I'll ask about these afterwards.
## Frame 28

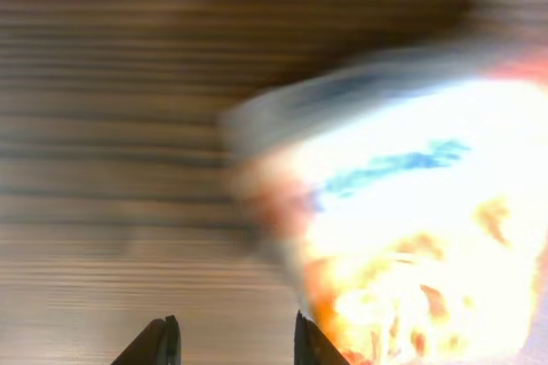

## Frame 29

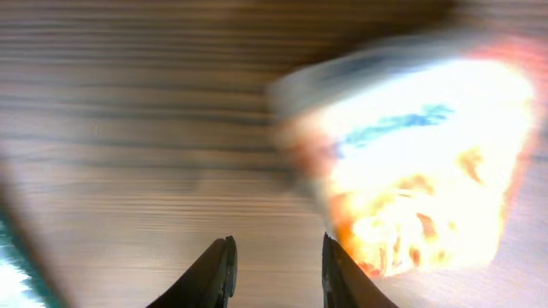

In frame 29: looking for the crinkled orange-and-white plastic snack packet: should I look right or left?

right

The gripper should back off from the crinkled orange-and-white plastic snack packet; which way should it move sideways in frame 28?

left

